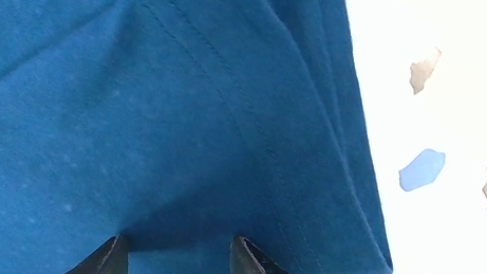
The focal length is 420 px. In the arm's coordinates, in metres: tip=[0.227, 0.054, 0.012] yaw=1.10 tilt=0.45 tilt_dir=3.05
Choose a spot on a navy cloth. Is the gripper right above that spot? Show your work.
Navy cloth: pixel (48, 95)
Spot straight below the gripper: (181, 236)
Error right in the image ≈ -0.042 m
Error up in the image ≈ 0.053 m
Image right, in the arm's axes = (cos(yaw), sin(yaw)) = (cos(1.10), sin(1.10)) = (0.454, 0.891)
Image up, in the arm's axes = (-sin(yaw), cos(yaw)) = (-0.891, 0.454)
Move = error right × image right + error up × image up = -0.042 × (0.454, 0.891) + 0.053 × (-0.891, 0.454) = (-0.066, -0.013) m
Target = tip + move = (0.227, 0.054) + (-0.066, -0.013) = (0.161, 0.041) m
Length of the move = √((-0.066)² + (-0.013)²) = 0.067 m
Lined up (within 0.02 m)? 0.067 ≥ 0.02, so no
